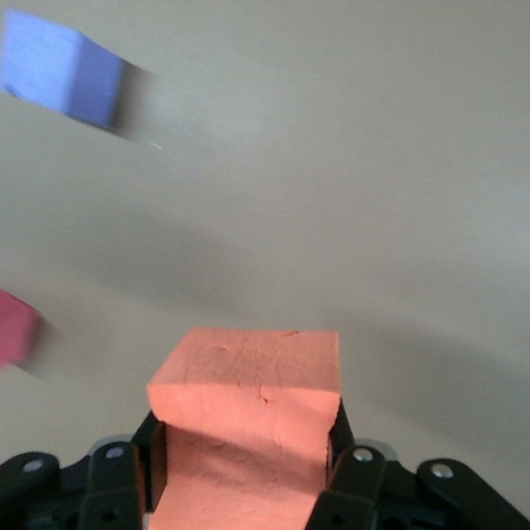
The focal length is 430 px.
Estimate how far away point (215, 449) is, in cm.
13.5
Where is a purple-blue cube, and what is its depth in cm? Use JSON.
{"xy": [51, 66], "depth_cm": 31.3}
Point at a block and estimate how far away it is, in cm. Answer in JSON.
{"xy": [245, 400], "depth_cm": 13.0}
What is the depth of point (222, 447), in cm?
13.5
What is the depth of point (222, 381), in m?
0.131
